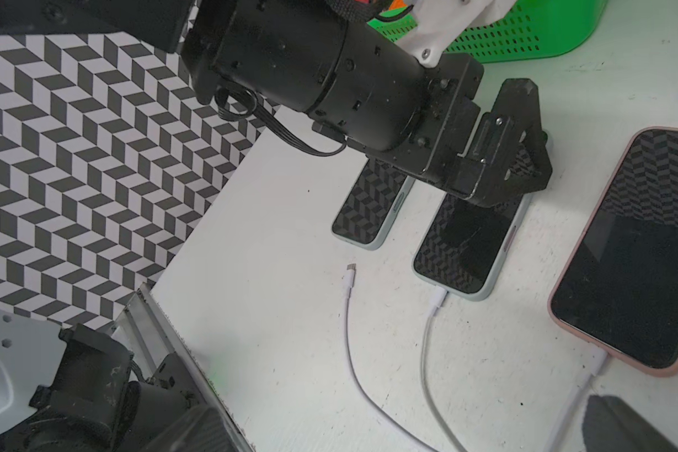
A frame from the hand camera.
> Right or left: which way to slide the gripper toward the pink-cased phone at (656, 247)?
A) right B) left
A) right
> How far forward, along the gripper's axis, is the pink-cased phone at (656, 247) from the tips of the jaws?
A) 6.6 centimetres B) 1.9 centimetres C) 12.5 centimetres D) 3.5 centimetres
C) 12.5 centimetres
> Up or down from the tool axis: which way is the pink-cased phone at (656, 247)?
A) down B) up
A) down
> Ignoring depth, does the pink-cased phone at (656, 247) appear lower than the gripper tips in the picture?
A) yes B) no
B) no
